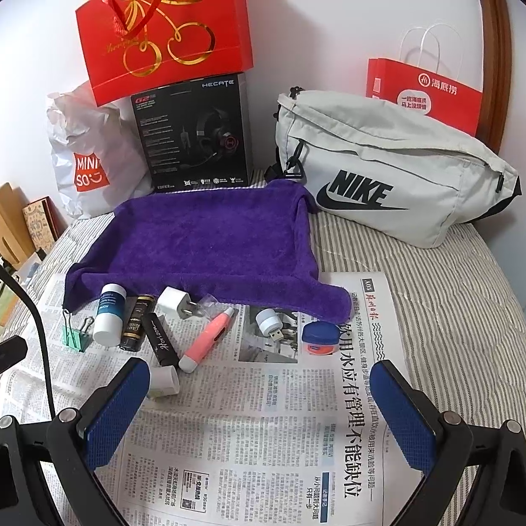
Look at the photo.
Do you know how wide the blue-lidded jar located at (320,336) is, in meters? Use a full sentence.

The physical width of the blue-lidded jar located at (320,336) comes out to 0.037 m.

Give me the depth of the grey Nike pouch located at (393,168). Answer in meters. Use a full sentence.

The depth of the grey Nike pouch located at (393,168) is 0.300 m.

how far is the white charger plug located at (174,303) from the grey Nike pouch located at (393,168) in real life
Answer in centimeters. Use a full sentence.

The grey Nike pouch located at (393,168) and the white charger plug located at (174,303) sit about 33.9 cm from each other.

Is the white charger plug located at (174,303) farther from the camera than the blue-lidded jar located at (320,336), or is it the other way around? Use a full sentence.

Checking the white charger plug located at (174,303) against the blue-lidded jar located at (320,336), the farther from the camera turns out to be the white charger plug.

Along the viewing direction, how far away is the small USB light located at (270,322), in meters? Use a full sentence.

The small USB light located at (270,322) is at a depth of 0.260 m.

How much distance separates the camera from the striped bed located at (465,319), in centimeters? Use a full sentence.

The camera sees the striped bed located at (465,319) at a depth of 25.8 cm.

